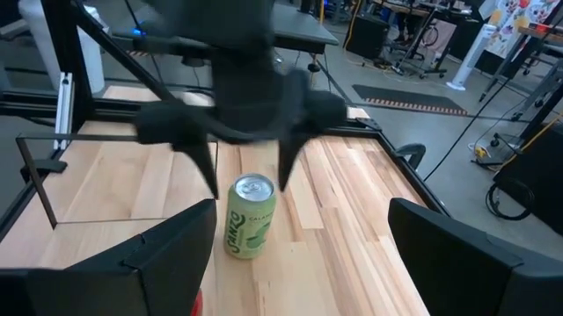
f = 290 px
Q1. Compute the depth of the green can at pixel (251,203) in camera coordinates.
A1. I'd estimate 0.358 m.

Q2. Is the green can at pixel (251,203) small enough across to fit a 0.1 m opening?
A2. yes

